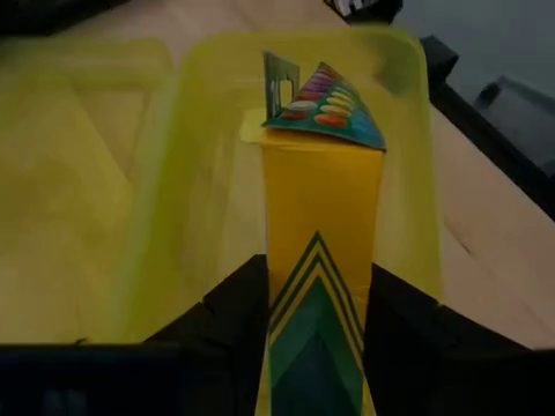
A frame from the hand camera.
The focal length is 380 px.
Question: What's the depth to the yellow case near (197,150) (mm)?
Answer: 234 millimetres

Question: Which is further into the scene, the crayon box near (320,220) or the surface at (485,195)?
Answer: The surface at (485,195)

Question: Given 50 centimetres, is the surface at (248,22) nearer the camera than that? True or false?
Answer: True

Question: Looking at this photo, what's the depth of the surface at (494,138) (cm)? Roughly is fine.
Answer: 24 centimetres

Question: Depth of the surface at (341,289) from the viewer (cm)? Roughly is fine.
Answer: 8 centimetres

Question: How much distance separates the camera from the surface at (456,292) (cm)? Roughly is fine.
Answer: 20 centimetres

